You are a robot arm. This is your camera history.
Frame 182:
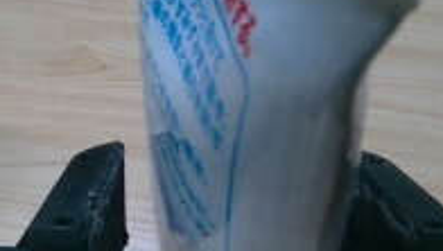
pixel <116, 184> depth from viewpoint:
0.094 m
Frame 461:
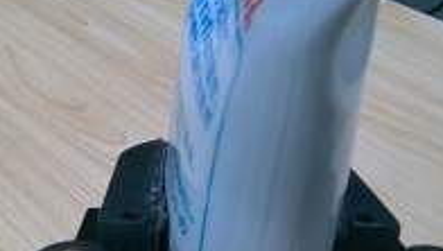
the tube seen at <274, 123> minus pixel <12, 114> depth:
-0.255 m
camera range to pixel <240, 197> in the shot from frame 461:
0.063 m
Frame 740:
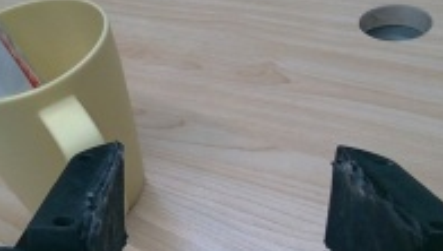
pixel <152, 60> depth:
0.383 m
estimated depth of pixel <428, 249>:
0.073 m
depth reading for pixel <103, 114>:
0.220 m
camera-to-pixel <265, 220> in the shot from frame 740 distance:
0.253 m
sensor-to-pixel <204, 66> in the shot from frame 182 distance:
0.066 m
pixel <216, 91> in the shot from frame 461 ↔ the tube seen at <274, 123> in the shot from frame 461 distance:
0.009 m
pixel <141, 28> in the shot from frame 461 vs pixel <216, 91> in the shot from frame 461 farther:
pixel <141, 28> in the shot from frame 461
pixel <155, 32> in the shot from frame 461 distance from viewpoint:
0.373 m
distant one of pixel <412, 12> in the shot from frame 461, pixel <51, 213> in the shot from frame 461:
pixel <412, 12> in the shot from frame 461
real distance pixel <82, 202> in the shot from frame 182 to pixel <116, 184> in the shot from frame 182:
0.013 m
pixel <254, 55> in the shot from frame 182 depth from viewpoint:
0.067 m
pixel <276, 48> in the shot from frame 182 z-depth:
0.066 m
